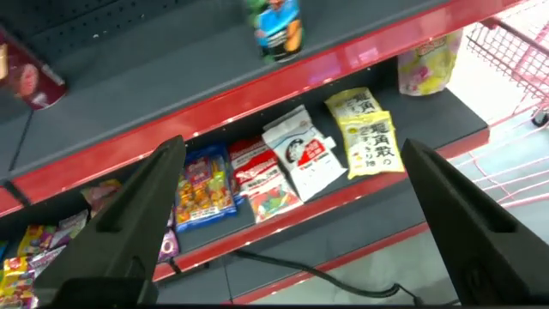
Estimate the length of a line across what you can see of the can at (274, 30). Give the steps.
True span ≈ 5.8 cm
Endpoints: (255, 30), (302, 30)
Apparent span = 302 - 255 = 47 px
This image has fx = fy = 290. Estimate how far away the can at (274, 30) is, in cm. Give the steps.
Distance from the camera = focal length · true span / apparent span = 290 · 5.8 / 47 = 35.8 cm
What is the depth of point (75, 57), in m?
0.546
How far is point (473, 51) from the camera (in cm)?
72.2
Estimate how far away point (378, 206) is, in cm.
105.2
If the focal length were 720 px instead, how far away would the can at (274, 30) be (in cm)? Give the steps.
Distance from the camera = focal length · true span / apparent span = 720 · 5.8 / 47 = 88.9 cm
